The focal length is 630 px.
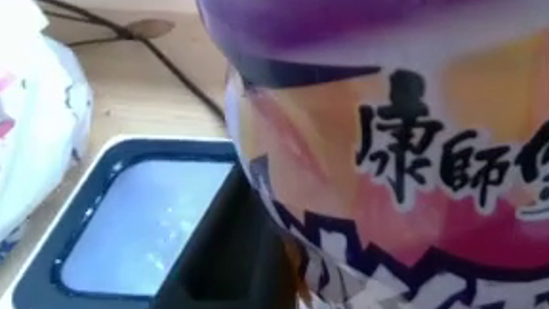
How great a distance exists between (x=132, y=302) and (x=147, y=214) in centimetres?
4.3

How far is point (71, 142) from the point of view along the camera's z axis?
1.225ft

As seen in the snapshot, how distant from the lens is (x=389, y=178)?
2.56 inches

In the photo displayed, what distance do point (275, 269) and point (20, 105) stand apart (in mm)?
371

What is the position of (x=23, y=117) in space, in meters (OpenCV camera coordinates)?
(-0.137, -0.021, 0.376)

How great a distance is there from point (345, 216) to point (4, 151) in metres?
0.32

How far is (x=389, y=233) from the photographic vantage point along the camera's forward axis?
69 millimetres

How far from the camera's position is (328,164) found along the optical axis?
0.224ft

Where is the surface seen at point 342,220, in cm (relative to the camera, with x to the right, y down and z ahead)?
(0.8, 0.8, 7.2)

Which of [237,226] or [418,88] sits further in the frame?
[237,226]

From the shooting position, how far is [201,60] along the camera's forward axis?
516 millimetres

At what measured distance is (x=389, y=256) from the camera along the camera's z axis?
0.07 m

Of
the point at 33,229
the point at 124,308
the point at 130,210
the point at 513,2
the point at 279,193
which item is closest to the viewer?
the point at 513,2

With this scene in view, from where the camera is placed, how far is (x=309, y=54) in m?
0.06

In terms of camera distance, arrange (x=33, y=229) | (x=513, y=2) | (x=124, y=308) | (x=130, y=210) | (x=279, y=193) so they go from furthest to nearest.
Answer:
(x=33, y=229) > (x=130, y=210) > (x=124, y=308) > (x=279, y=193) > (x=513, y=2)

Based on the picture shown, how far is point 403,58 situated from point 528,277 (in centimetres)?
3.2

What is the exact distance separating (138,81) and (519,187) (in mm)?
459

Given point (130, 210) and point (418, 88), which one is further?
point (130, 210)

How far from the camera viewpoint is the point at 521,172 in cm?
6.1

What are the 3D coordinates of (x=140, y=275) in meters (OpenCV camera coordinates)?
(-0.046, 0.042, 0.231)

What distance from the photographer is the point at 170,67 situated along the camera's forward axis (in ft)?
1.66
